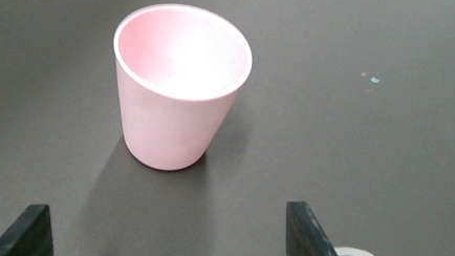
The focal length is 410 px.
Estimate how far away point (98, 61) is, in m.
0.322
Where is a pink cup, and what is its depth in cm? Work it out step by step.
Location: (180, 82)
Edge pixels: (177, 5), (194, 162)
Span in pixels = √((194 − 177)² + (162 − 5)²) = 158 px
True span ≈ 9.9 cm
Distance from the camera = focal length × true span ÷ span in pixels = 410 × 9.9 ÷ 158 = 25.7 cm
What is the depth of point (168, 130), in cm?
22.1
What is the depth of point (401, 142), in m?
0.320
